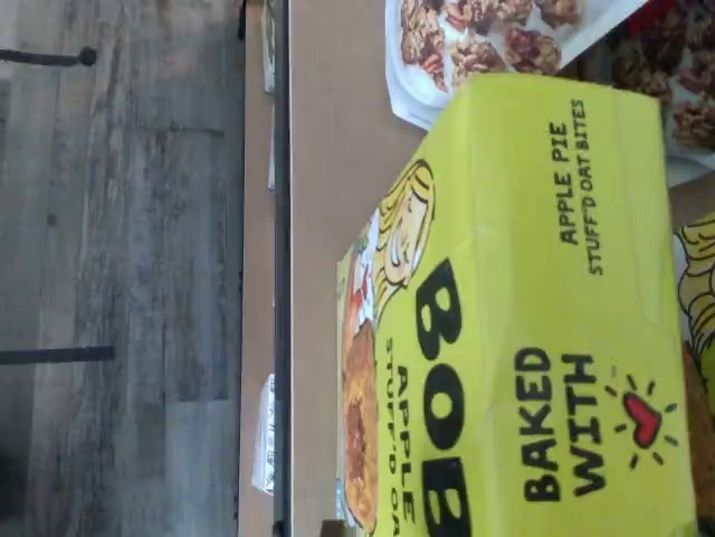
**Question:** how far is the point located at <325, 224> from the green box located at <525, 324> in real life
In inches, please.
**Answer:** Around 7.4 inches

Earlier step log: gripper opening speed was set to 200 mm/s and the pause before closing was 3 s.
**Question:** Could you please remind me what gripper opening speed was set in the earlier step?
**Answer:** 200 mm/s

**Question:** What's the distance from my viewpoint to the green box located at <525, 324>? In inches, please.
**Answer:** Around 4.8 inches

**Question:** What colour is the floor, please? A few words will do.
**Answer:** Greyish wood tones

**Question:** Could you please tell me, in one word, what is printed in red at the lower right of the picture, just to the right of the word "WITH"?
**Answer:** Heart

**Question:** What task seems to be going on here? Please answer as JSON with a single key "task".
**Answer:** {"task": "handling packaged snacks on a shelf"}

